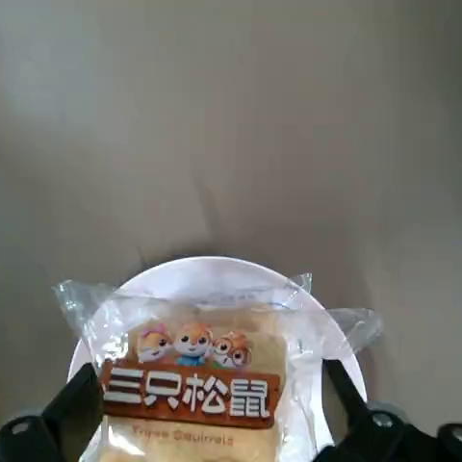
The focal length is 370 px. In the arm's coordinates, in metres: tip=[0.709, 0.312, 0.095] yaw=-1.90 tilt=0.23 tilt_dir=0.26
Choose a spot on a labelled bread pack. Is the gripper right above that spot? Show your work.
Labelled bread pack: at (193, 384)
Spot straight below the gripper: (216, 363)
Offset right in the image ≈ -0.005 m
Offset up in the image ≈ -0.003 m
Image right, in the arm's axes = (cos(yaw), sin(yaw)) = (cos(-1.90), sin(-1.90)) = (-0.323, -0.946)
Image up, in the arm's axes = (-sin(yaw), cos(yaw)) = (0.946, -0.323)
Move = offset right · image right + offset up · image up = -0.005 · (-0.323, -0.946) + (-0.003) · (0.946, -0.323) = (-0.001, 0.006) m
Target = tip + move = (0.709, 0.312) + (-0.001, 0.006) = (0.708, 0.318) m
Distance to move = √((-0.001)² + 0.006²) = 0.006 m
Lined up (within 0.02 m)? 0.006 < 0.02, so yes
